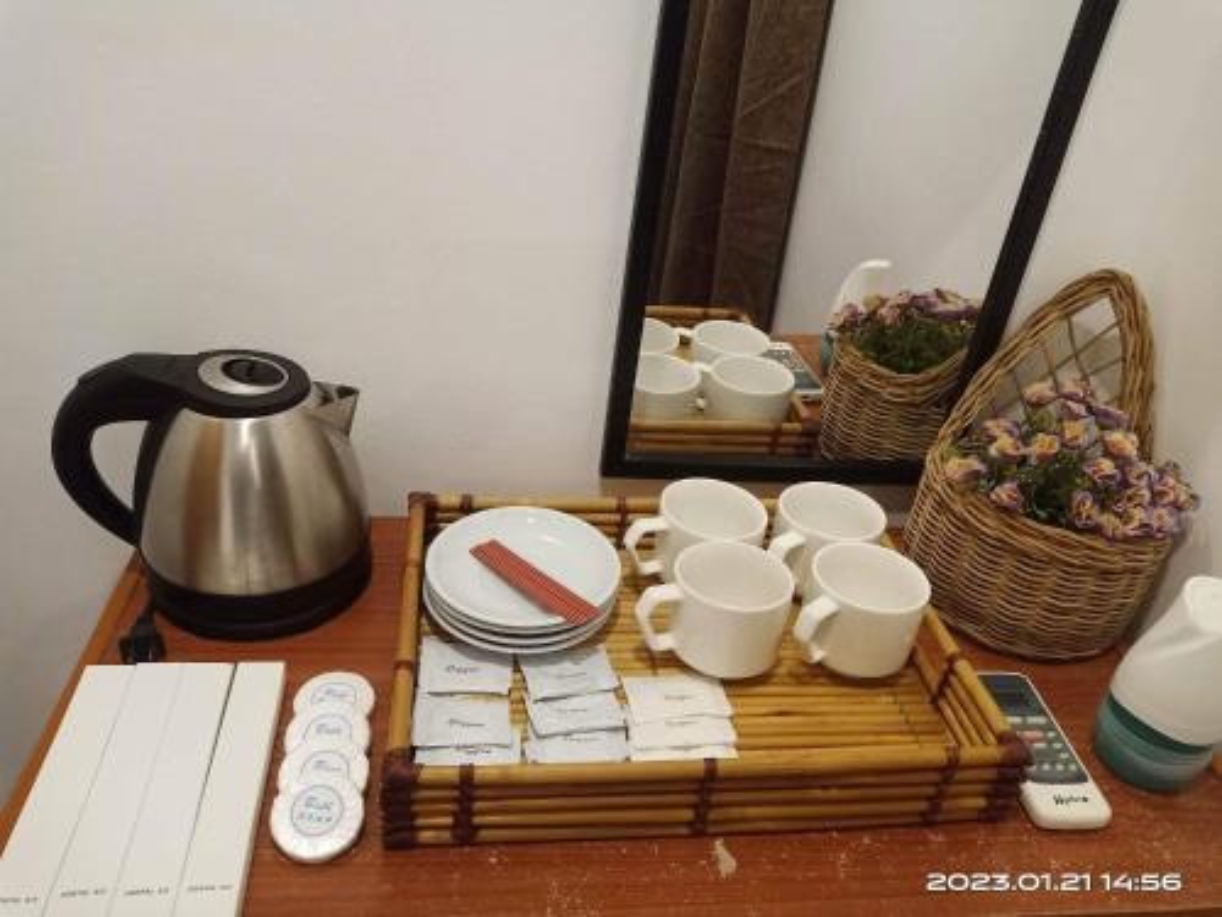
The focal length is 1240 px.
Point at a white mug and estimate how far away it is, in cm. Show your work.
Position in the image: (722, 610)
Endpoints: (641, 632), (793, 590)
Apparent size = √((793 − 641)² + (632 − 590)²) = 158 px
Real size ≈ 11.3 cm
Distance from the camera = focal length × real size ÷ apparent size = 1240 × 11.3 ÷ 158 = 88.7 cm
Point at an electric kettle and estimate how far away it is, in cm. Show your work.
Position in the image: (228, 487)
Endpoints: (91, 370), (350, 600)
Apparent size = √((350 − 91)² + (600 − 370)²) = 346 px
Real size ≈ 24.2 cm
Distance from the camera = focal length × real size ÷ apparent size = 1240 × 24.2 ÷ 346 = 86.7 cm
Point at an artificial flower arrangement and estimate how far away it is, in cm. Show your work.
Position in the image: (1074, 468)
Endpoints: (966, 436), (1196, 507)
Apparent size = √((1196 − 966)² + (507 − 436)²) = 241 px
Real size ≈ 18.4 cm
Distance from the camera = focal length × real size ÷ apparent size = 1240 × 18.4 ÷ 241 = 94.7 cm
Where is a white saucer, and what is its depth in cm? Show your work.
Position in the image: (531, 544)
Endpoints: (426, 570), (619, 563)
Apparent size = √((619 − 426)² + (570 − 563)²) = 193 px
Real size ≈ 15.1 cm
Distance from the camera = focal length × real size ÷ apparent size = 1240 × 15.1 ÷ 193 = 97.0 cm
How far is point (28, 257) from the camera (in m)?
0.92
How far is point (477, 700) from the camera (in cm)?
86.5
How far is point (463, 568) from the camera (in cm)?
94.5
